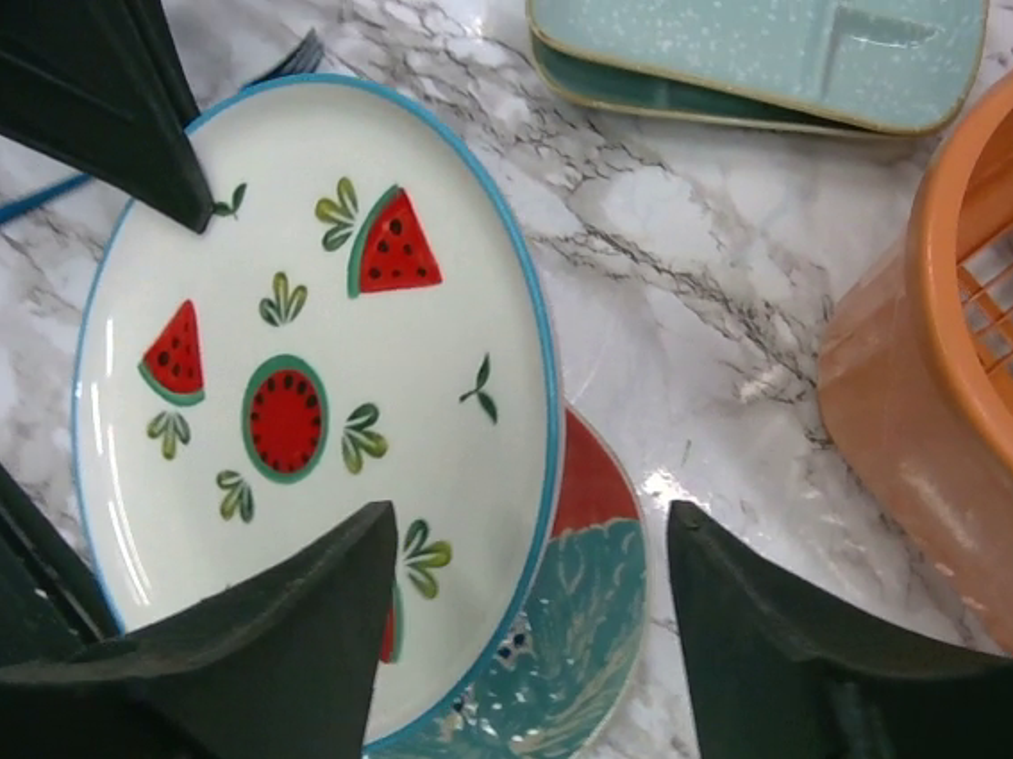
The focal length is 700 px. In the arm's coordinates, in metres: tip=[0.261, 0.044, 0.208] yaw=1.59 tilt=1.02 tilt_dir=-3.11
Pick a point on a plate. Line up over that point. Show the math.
Plate: at (869, 61)
Where the gripper would land: (537, 521)
Gap right in the image ~ 0.154 m
Gap up in the image ~ 0.220 m
Image right, in the arm's axes = (cos(yaw), sin(yaw)) = (cos(1.59), sin(1.59)) = (-0.019, 1.000)
Image up, in the arm's axes = (-sin(yaw), cos(yaw)) = (-1.000, -0.019)
Move = gap right * image right + gap up * image up = 0.154 * (-0.019, 1.000) + 0.220 * (-1.000, -0.019) = (-0.223, 0.150) m
Goal = tip + move = (0.261, 0.044) + (-0.223, 0.150) = (0.038, 0.194) m
Distance to move = sqrt((-0.223)**2 + 0.150**2) = 0.269 m
Lined up before the move (within 0.02 m)? 0.269 >= 0.02, so no
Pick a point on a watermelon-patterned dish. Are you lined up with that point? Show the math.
Watermelon-patterned dish: at (313, 359)
Where the gripper would land: (537, 521)
Gap right in the image ~ -0.073 m
Gap up in the image ~ 0.052 m
Image right, in the arm's axes = (cos(yaw), sin(yaw)) = (cos(1.59), sin(1.59)) = (-0.019, 1.000)
Image up, in the arm's axes = (-sin(yaw), cos(yaw)) = (-1.000, -0.019)
Move = gap right * image right + gap up * image up = -0.073 * (-0.019, 1.000) + 0.052 * (-1.000, -0.019) = (-0.051, -0.074) m
Goal = tip + move = (0.261, 0.044) + (-0.051, -0.074) = (0.210, -0.030) m
Distance to move = sqrt((-0.051)**2 + (-0.074)**2) = 0.090 m
Lined up (within 0.02 m)? 0.090 >= 0.02, so no
